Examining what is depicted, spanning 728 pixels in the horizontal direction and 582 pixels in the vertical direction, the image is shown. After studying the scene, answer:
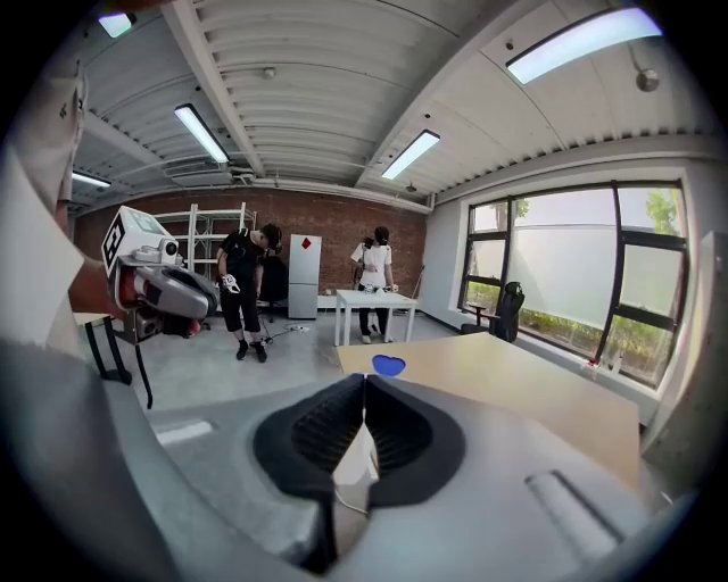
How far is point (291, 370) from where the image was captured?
64.06 inches

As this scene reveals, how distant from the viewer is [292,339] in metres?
2.268

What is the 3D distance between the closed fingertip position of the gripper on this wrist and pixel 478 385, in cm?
64.7

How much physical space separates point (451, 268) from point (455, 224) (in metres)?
0.928

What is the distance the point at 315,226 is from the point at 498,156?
3426 mm

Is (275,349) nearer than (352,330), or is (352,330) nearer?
(275,349)

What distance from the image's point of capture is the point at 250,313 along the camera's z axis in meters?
1.665

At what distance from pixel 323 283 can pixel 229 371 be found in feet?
8.173

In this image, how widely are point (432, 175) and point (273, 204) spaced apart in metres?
3.167

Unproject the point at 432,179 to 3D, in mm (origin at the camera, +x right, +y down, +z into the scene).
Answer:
(1331, -2180, 2865)

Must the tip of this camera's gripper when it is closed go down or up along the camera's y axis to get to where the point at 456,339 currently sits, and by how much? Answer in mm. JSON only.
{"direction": "down", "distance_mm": 232}

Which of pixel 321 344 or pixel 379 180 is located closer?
pixel 321 344

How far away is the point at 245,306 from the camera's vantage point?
1.613 meters

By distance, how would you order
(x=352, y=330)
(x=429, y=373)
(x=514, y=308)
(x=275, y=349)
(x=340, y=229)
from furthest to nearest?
(x=340, y=229) → (x=352, y=330) → (x=275, y=349) → (x=514, y=308) → (x=429, y=373)

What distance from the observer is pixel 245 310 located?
163.5cm

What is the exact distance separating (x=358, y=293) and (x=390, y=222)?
2468mm

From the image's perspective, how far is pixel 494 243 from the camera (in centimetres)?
262.0

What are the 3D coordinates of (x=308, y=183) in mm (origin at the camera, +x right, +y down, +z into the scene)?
(-1032, -1976, 2775)

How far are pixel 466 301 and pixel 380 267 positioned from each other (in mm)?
2229

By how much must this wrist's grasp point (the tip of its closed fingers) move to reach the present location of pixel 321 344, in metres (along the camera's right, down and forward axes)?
(-0.585, 0.695, 2.127)

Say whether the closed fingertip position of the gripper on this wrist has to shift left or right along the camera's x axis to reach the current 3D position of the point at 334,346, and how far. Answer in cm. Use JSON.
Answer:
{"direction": "left", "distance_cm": 39.8}

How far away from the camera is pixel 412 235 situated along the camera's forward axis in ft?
13.139

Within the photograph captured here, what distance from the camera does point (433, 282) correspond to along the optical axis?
378.1 cm

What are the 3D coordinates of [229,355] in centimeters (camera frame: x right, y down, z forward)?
(-158.9, 76.3, 162.5)

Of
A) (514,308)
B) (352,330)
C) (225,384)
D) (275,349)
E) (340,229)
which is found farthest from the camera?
(340,229)

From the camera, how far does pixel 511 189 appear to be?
196.1 cm

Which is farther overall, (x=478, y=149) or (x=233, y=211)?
(x=233, y=211)
